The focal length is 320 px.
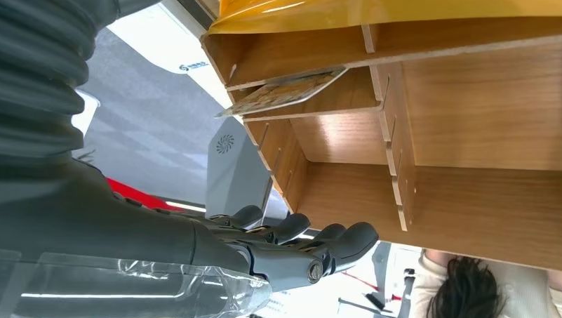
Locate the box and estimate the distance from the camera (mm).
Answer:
(478,129), 190 mm

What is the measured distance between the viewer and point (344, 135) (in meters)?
0.242

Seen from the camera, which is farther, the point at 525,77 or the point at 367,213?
the point at 367,213

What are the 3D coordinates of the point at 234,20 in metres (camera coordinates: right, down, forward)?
(-0.025, -0.075, 0.169)

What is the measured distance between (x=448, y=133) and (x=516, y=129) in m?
0.036

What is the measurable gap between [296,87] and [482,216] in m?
0.148

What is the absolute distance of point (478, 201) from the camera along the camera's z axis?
0.661 feet

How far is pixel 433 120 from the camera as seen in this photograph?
19.8cm

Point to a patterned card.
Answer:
(285, 92)

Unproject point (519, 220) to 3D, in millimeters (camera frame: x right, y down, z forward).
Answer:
(144, 37, 185)

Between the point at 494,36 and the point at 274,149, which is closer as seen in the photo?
the point at 494,36

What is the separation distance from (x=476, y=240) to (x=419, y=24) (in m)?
0.138

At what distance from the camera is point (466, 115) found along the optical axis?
0.187 m

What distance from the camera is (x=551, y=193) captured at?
0.603 feet

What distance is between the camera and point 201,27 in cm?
23.5

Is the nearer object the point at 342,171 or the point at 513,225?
the point at 513,225

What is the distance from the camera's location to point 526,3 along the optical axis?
0.099 m

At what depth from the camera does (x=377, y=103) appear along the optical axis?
0.501 feet
